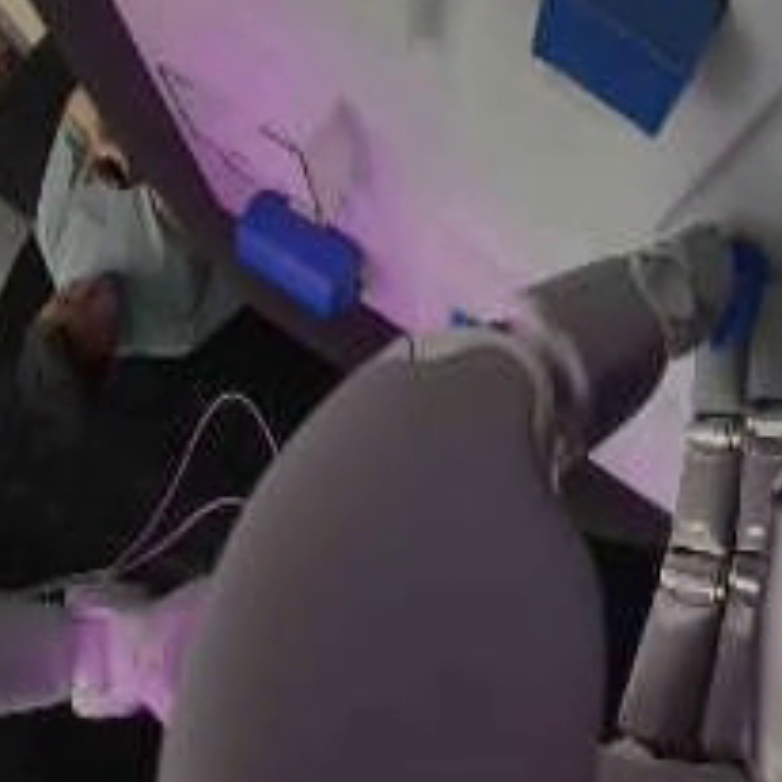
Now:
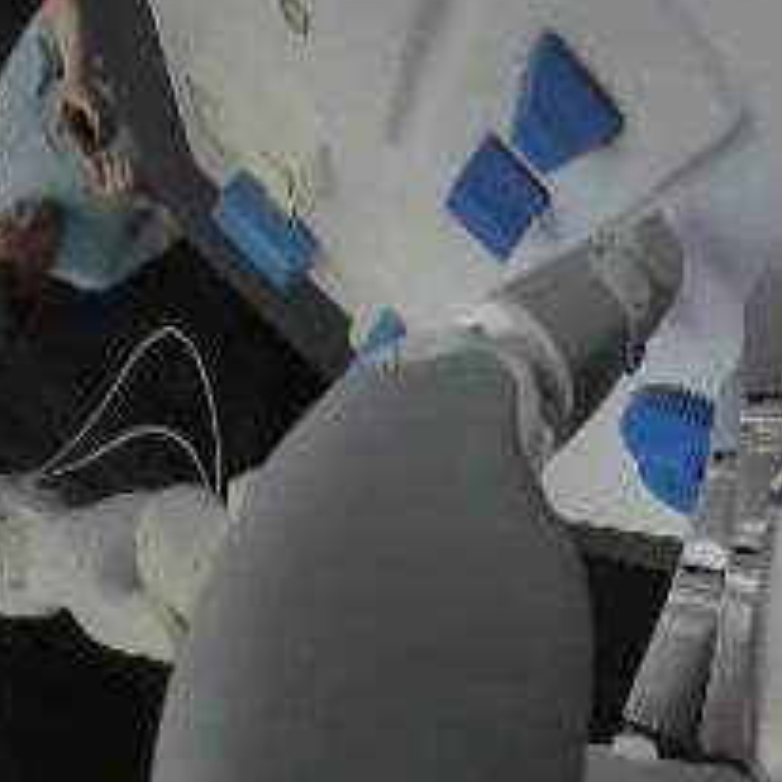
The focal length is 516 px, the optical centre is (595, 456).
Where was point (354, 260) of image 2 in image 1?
[414, 266]
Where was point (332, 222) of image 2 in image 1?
[377, 222]
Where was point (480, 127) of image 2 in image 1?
out of view
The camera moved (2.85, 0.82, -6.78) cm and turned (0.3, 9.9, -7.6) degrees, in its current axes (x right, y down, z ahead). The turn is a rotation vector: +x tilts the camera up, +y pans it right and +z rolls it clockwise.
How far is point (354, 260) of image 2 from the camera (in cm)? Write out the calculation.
Same point in image 1: (414, 266)
Lens distortion: too large to triangulate
Estimated depth ≈ 26.1 cm
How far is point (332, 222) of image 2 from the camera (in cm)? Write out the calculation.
Same point in image 1: (377, 222)
Lens distortion: too large to triangulate
Estimated depth ≈ 24.0 cm
